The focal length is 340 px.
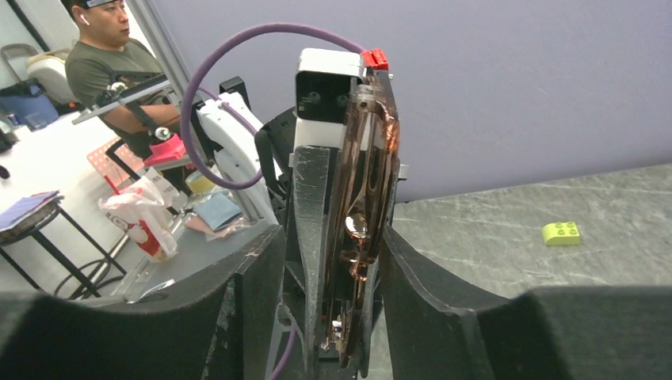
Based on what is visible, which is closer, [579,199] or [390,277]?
[390,277]

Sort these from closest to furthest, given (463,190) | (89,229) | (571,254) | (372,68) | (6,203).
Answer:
(372,68) < (571,254) < (463,190) < (6,203) < (89,229)

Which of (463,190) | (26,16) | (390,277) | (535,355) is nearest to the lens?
(535,355)

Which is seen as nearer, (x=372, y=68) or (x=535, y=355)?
(x=535, y=355)

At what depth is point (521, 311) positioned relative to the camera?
37mm

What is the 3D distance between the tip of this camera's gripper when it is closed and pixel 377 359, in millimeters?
395

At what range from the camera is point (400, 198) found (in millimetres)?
788

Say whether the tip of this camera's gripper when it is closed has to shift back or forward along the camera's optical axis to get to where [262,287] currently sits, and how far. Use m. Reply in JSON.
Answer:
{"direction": "back", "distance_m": 0.040}

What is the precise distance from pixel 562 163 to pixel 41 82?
3031 mm

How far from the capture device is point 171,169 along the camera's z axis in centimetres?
133.3

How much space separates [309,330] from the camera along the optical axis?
157 mm

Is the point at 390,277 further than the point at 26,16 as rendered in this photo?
No

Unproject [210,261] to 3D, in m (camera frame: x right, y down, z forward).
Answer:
(-0.290, 0.161, 0.755)

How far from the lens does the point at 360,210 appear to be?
0.423 ft

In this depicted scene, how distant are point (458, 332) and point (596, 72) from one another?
2.380 feet

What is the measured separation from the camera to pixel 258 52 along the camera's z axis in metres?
0.639

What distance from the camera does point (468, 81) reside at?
0.627m

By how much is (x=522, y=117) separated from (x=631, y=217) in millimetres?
242

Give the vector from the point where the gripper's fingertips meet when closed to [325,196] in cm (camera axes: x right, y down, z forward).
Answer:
(-0.4, -1.4, 5.3)

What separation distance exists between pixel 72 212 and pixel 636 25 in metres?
2.731

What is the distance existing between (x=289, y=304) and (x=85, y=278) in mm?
2344

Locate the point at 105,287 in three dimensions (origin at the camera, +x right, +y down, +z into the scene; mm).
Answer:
(-1447, 606, 2076)

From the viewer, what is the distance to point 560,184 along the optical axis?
2.158 ft

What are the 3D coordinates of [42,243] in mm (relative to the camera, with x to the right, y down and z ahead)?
(-1606, 295, 1821)

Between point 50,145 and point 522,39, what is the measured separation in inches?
106.09

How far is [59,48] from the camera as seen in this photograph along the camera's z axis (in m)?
2.476

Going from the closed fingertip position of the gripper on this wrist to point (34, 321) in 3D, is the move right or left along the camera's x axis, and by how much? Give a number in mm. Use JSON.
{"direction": "left", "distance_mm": 25}
